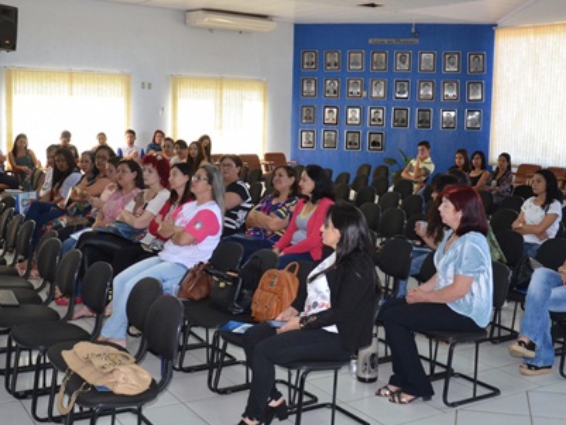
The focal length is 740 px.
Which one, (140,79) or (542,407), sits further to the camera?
(140,79)

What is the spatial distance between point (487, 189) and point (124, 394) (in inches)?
301

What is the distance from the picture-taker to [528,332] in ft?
17.1

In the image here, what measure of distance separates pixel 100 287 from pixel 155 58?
34.7 feet

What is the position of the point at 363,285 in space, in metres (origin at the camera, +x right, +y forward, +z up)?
(0.42, 3.92, -0.39)

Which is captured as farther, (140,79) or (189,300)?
(140,79)

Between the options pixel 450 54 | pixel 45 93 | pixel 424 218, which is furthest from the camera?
pixel 450 54

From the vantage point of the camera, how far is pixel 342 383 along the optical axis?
16.4ft

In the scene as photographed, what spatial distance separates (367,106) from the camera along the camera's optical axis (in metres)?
16.2

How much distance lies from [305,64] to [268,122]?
1.57 meters

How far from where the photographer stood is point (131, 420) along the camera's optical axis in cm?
430

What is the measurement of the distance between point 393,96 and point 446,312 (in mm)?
11959

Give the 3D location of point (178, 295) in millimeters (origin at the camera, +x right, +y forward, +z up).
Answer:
(-706, 5037, -562)

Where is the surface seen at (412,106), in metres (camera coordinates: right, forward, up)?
(2.80, 15.92, 2.28)

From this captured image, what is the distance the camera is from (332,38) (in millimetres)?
16170

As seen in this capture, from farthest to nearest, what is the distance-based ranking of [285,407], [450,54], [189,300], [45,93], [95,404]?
[450,54] > [45,93] > [189,300] > [285,407] > [95,404]

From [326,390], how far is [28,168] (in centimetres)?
848

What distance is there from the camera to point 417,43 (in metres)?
15.7

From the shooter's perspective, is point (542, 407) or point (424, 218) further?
point (424, 218)

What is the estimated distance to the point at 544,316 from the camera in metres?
5.16

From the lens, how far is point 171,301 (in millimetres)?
3741

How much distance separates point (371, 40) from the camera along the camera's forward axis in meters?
16.0

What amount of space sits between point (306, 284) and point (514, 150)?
456 inches
